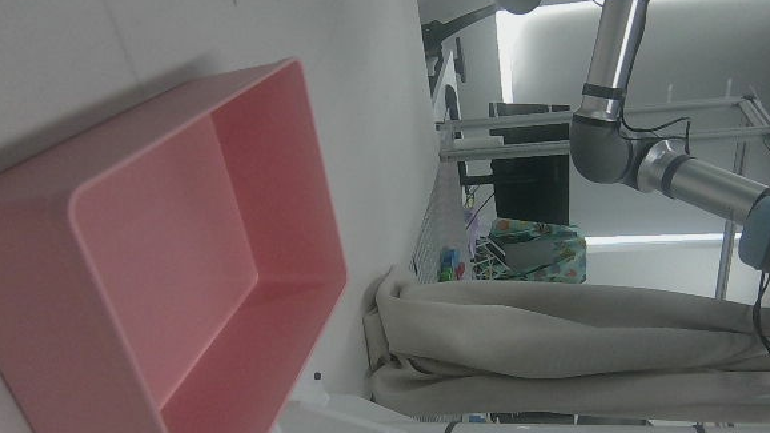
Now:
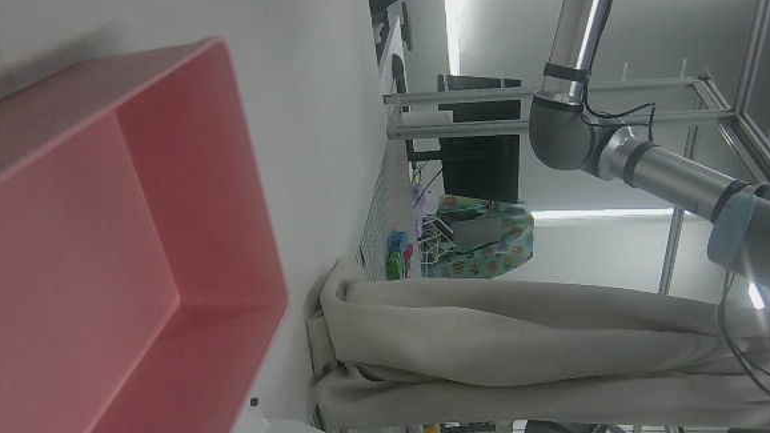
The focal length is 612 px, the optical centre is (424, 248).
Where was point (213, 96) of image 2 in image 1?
[289, 105]
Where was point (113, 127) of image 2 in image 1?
[210, 129]
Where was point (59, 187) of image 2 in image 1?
[173, 175]
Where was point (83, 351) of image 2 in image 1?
[187, 305]
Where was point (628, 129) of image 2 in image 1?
[665, 143]
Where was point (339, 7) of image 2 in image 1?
[394, 40]
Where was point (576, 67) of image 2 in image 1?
[612, 86]
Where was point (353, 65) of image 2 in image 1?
[407, 92]
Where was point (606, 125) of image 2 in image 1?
[643, 139]
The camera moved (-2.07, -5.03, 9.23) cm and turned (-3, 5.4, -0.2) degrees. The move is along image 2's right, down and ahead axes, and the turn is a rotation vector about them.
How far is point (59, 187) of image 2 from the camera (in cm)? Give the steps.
In image 1: (173, 175)
Lens distortion: small
Corrected for the turn = (173, 175) rotated by (3, -5.4, 0.2) degrees = (101, 137)
Parallax in y = 137 - 187 = -50 px
Pixels from centre = 137 - 248 = -111 px
Depth = (focal length * move down - pixels from centre * move ahead) / parallax = (612 * (-5.03) - (-111) * 9.23) / (-50) = (-3078.36 - (-1024.53)) / (-50) = -2053.83 / (-50) = 41.1 cm
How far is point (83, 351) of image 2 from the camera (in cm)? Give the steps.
In image 1: (187, 305)
Lens distortion: small
Corrected for the turn = (187, 305) rotated by (3, -5.4, 0.2) degrees = (119, 274)
Parallax in y = 274 - 351 = -77 px
Pixels from centre = 274 - 248 = 26 px
Depth = (focal length * move down - pixels from centre * move ahead) / parallax = (612 * (-5.03) - 26 * 9.23) / (-77) = (-3078.36 - 239.98) / (-77) = -3318.34 / (-77) = 43.1 cm
